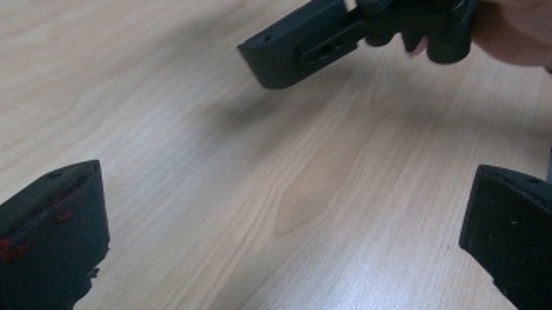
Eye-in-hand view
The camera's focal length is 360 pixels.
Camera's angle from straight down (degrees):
39
